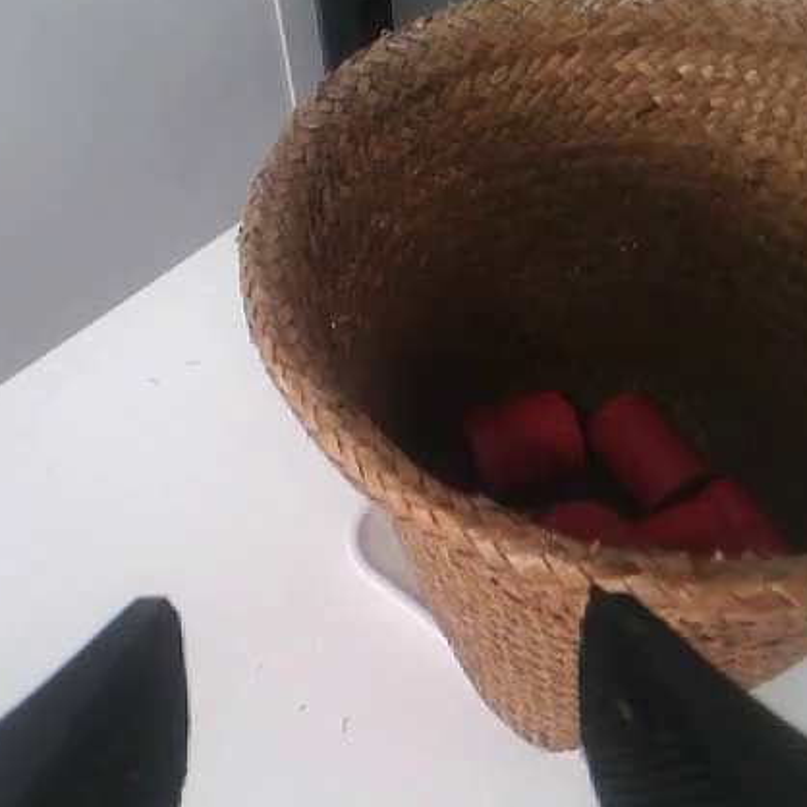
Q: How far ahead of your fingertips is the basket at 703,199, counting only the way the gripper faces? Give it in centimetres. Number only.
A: 31.2
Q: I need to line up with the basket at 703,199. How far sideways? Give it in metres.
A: 0.141 right
